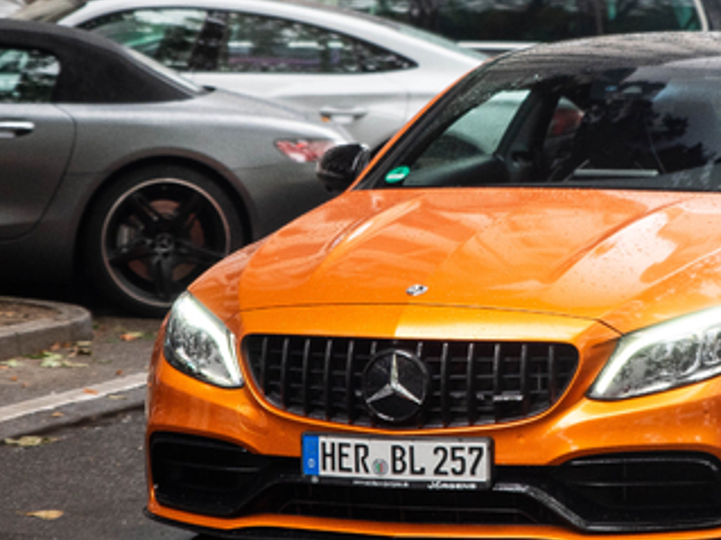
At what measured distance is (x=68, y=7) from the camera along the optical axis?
11.4m

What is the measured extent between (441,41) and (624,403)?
7.28 m

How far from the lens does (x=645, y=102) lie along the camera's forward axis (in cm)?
655

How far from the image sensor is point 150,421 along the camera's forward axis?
5.75m

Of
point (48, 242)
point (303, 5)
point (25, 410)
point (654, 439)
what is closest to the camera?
point (654, 439)

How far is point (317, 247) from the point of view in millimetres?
5987

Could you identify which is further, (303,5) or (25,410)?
(303,5)

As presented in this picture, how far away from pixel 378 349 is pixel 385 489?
1.14ft

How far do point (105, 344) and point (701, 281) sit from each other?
14.6 feet

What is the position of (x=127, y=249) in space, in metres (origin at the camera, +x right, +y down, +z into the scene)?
(-1.07, -0.09, 10.02)

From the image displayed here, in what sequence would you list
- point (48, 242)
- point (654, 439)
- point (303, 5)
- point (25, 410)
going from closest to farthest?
point (654, 439)
point (25, 410)
point (48, 242)
point (303, 5)

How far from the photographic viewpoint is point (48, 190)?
32.3ft

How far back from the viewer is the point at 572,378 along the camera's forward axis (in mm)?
5242

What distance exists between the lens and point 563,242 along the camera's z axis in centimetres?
573

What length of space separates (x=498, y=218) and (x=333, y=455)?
3.30ft

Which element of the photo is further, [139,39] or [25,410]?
[139,39]

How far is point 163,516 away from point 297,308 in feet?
2.27

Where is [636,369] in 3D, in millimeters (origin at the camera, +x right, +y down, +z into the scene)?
(670, 242, 5253)

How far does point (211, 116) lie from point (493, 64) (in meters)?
3.14

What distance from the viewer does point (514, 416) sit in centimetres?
527

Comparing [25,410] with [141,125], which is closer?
[25,410]

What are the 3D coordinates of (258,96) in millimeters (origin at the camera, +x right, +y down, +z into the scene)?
(-544, -932, 11627)

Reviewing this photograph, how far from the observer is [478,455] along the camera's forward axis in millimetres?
5259
